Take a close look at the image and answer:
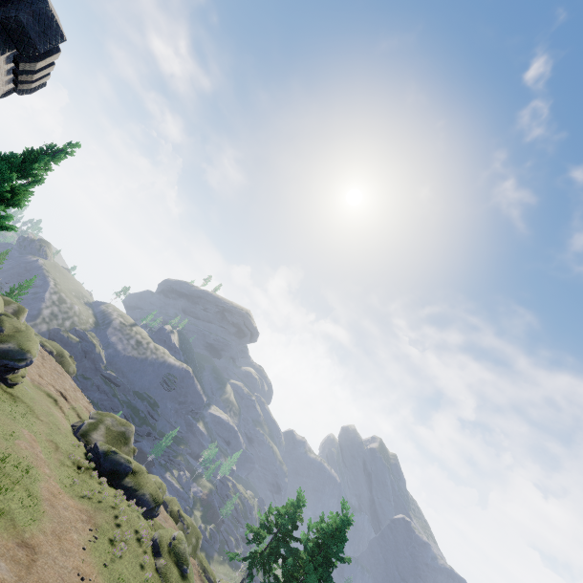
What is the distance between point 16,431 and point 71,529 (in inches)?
490

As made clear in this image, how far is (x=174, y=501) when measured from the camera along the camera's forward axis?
56.8m

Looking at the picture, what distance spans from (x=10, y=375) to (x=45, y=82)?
3628 cm

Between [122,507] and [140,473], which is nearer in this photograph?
[122,507]

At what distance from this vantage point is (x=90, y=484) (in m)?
30.6

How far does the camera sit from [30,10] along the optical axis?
11.0 meters

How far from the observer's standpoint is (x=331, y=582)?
21.6 meters

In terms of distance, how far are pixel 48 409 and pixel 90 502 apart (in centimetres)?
2044

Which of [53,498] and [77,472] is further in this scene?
[77,472]

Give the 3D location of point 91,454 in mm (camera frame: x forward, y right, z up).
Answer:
(35588, -23408, -19012)

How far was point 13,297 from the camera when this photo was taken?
58.3 meters

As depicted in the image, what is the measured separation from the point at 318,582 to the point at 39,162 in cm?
3030

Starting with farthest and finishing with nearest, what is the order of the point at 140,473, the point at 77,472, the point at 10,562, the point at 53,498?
the point at 140,473 → the point at 77,472 → the point at 53,498 → the point at 10,562

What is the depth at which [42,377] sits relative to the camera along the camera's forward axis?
177 ft

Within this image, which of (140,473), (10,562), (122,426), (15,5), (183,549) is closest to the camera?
(15,5)

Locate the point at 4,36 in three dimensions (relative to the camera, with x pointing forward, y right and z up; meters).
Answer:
(11.21, -10.59, 9.38)

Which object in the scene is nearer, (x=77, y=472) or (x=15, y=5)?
(x=15, y=5)

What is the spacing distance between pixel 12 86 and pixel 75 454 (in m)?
34.3

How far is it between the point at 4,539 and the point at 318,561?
66.1ft

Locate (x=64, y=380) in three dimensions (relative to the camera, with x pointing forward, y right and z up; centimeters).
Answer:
(6040, -4505, -1770)

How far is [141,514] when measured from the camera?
31.5 metres

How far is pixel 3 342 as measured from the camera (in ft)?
124

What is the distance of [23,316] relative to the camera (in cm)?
4835
